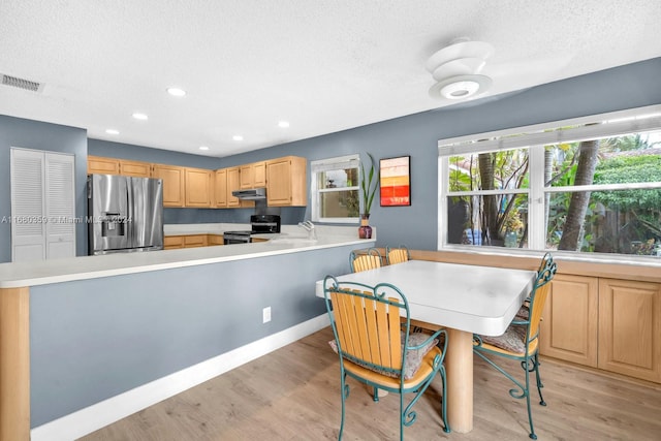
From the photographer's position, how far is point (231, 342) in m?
2.41

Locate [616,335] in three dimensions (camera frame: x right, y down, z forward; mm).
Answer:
(2056, 825, 2215)

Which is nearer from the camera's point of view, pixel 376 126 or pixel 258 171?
pixel 376 126

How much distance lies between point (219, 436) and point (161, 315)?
0.82 metres

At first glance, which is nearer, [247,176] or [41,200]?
[41,200]

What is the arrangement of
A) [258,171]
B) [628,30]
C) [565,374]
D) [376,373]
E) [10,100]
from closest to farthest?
1. [376,373]
2. [628,30]
3. [565,374]
4. [10,100]
5. [258,171]

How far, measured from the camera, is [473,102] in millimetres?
3230

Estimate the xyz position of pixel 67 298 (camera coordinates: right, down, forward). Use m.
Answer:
(-1.39, 0.41, 1.62)

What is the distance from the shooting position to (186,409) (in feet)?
6.23

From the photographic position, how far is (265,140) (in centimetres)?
488

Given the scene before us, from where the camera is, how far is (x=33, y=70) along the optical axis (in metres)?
2.42

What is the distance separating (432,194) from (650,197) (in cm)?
177

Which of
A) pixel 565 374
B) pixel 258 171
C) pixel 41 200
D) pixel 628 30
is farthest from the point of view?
pixel 258 171

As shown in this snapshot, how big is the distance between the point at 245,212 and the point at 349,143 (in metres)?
2.78

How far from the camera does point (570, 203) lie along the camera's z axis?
2818 mm

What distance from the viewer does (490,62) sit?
2348 millimetres

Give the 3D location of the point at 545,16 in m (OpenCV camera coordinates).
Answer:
(1.26, -1.20, 1.80)

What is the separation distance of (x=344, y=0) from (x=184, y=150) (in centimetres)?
479

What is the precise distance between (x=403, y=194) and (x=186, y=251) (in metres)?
2.47

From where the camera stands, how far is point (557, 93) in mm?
2750

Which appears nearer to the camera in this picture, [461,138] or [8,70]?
[8,70]

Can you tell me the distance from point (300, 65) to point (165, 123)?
7.86 feet

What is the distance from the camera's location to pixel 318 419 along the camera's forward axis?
1795 mm
